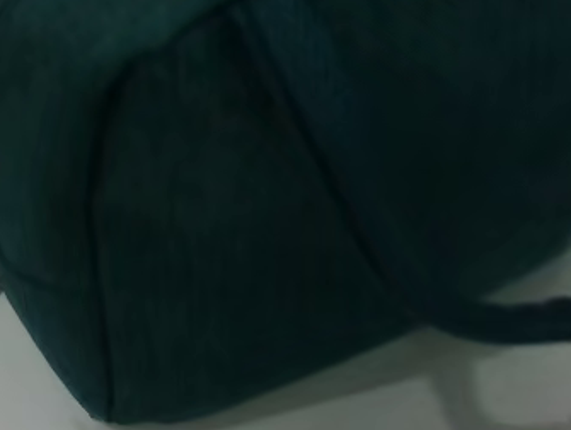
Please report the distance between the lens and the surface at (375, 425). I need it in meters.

About 0.354 meters

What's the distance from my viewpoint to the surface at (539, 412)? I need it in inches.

About 14.1 inches

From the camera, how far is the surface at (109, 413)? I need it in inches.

About 12.8 inches

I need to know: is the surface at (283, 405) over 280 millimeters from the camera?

Yes

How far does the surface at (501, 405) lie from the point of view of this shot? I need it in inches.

About 14.1 inches

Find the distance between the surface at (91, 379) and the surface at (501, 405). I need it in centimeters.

About 14.1 centimeters

